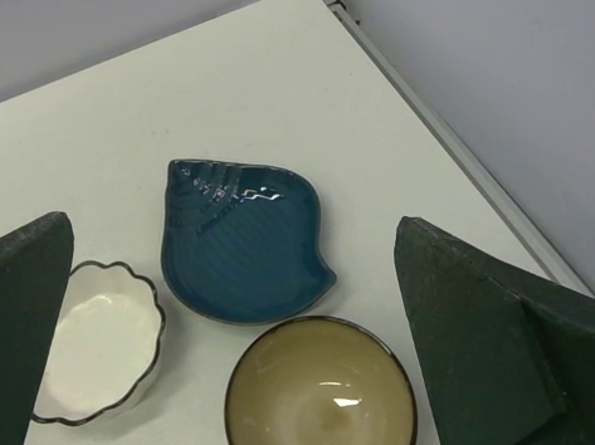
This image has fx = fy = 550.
If you swept your gaze across the photo from one side edge to the other, which edge, right or left, should you start from to reach the plain white bowl at [100, 373] as late as possible? right
In a 1x2 grid whose cells are indexed by decreasing x, which cell contains the plain white bowl at [100, 373], column 0 or column 1? column 1
